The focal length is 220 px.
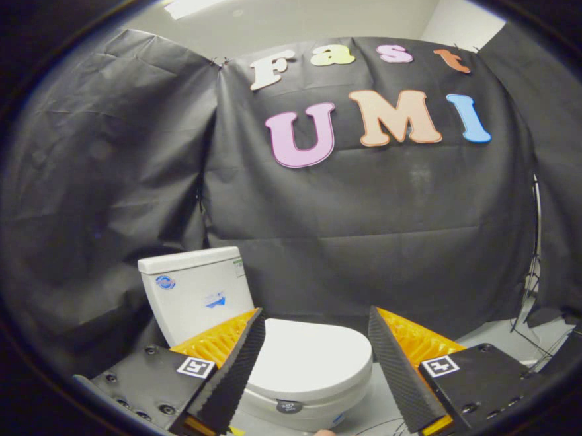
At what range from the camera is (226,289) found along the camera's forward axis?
2.065 ft

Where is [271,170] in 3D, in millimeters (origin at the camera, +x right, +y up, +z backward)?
(-83, 221, -869)

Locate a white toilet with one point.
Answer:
[264, 353]

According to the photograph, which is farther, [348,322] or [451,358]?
[348,322]

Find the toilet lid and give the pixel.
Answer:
[311,363]

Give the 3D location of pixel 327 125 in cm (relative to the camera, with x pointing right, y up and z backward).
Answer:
(12.8, 42.1, -77.3)

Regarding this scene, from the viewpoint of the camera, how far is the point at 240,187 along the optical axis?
0.932 metres

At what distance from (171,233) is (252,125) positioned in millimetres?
652

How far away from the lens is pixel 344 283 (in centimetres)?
75.1

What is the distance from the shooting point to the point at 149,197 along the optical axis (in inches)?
29.91

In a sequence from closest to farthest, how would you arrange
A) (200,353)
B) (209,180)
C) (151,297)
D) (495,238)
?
(200,353) < (151,297) < (495,238) < (209,180)

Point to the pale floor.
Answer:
(493, 339)

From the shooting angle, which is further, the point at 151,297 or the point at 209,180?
the point at 209,180

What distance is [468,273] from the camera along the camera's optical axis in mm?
575

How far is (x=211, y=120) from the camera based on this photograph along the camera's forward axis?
3.149 ft

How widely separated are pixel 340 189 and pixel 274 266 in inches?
16.99

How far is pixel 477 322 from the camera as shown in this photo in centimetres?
54.3

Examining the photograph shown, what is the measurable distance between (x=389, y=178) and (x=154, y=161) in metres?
0.946

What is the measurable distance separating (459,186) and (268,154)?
766mm

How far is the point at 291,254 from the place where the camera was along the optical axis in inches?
32.78
